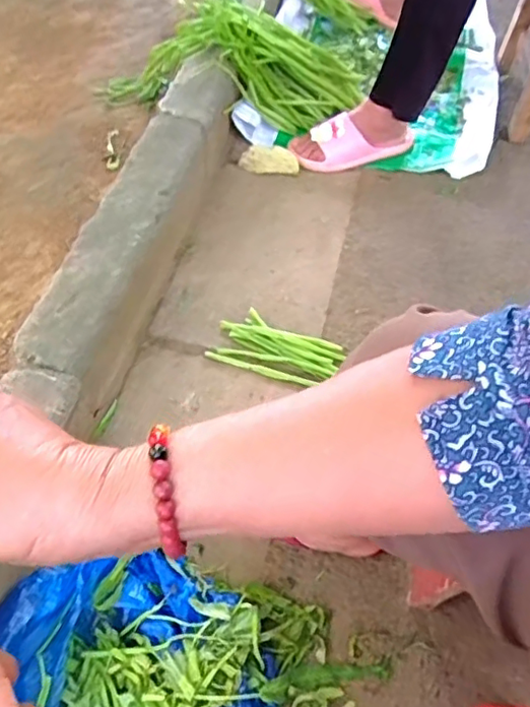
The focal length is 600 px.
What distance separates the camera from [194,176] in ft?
3.126

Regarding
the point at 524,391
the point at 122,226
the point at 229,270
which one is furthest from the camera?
the point at 229,270

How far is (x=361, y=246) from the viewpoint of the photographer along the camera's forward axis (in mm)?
985

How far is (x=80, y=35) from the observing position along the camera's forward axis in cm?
123.8

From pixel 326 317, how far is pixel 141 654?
519mm

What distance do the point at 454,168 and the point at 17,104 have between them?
2.656ft

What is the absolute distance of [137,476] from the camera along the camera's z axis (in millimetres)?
249

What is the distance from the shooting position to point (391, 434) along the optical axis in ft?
0.793

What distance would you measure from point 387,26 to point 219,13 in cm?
44.9

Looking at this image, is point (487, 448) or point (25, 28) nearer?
point (487, 448)

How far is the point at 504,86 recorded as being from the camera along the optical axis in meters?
1.214

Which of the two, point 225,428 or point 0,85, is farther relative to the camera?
point 0,85

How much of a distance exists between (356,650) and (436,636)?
0.089m

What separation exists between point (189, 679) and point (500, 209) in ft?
2.830

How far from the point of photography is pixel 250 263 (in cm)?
95.6

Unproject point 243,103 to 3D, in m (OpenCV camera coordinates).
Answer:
(-0.039, -0.446, 1.061)

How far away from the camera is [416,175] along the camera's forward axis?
3.515 feet

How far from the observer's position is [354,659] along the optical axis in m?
0.653

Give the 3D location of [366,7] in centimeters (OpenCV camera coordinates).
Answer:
(22.3, -76.4, 132.0)

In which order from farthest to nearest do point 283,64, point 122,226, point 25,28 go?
point 25,28
point 283,64
point 122,226

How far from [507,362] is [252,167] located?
0.893m

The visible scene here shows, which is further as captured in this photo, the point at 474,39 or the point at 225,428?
the point at 474,39

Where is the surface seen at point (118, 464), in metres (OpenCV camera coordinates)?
(-0.063, 0.047, 0.254)
